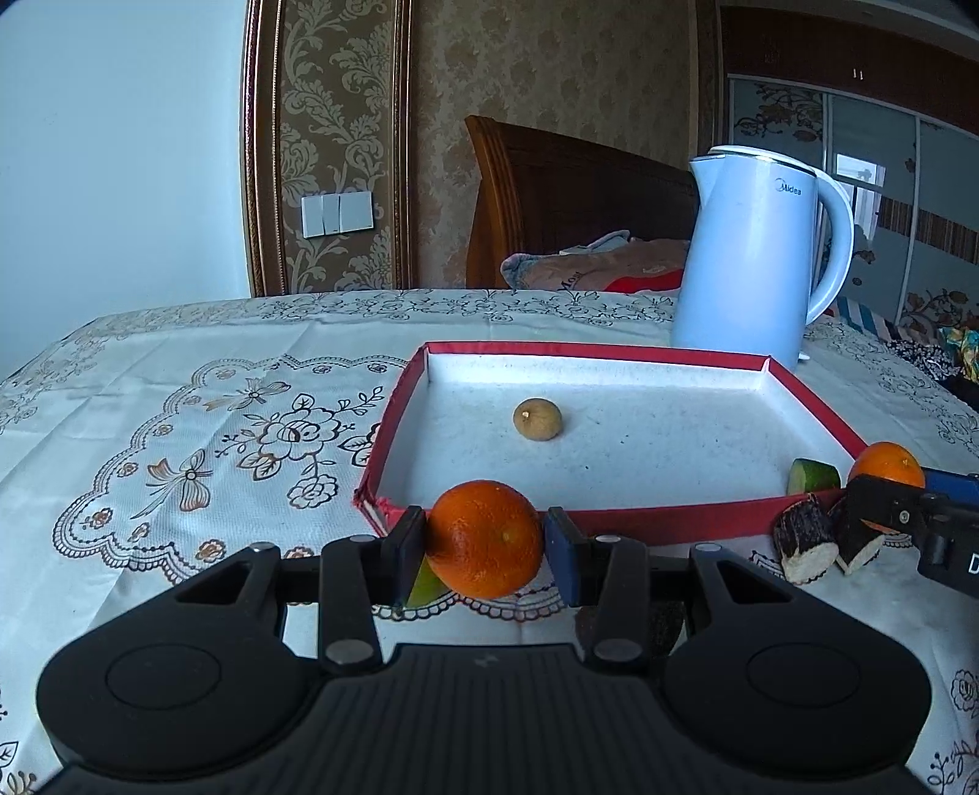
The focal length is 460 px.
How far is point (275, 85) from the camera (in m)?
0.683
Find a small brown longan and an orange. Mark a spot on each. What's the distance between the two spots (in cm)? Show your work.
Small brown longan: pixel (538, 418), depth: about 29.5 cm
Orange: pixel (485, 537), depth: about 14.0 cm
Difference across the image: about 4.8 cm
Depth difference = 29.5 - 14.0 = 15.5 cm
Total distance = sqrt(difference across the image^2 + depth difference^2) = sqrt(4.8^2 + 15.5^2) = 16.2 cm
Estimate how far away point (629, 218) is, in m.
1.675
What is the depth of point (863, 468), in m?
0.154
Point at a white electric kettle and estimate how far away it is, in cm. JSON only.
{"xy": [757, 257], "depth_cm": 36.8}
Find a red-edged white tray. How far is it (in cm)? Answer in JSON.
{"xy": [674, 521], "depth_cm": 20.6}
